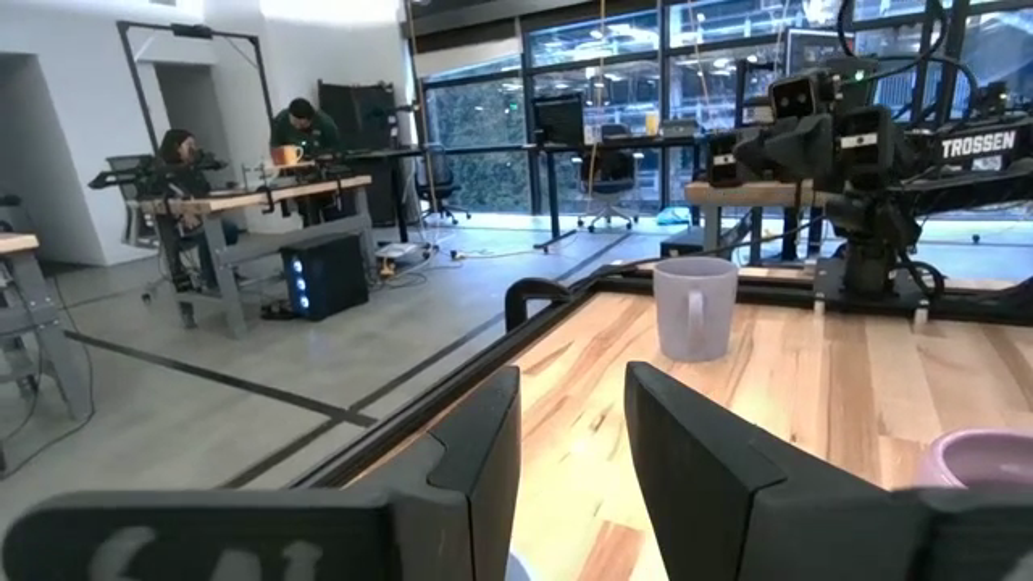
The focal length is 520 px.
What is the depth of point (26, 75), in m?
4.178
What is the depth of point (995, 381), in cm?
48.3
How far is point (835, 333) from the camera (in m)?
0.614
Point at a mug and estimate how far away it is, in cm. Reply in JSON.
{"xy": [694, 280], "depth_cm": 54.7}
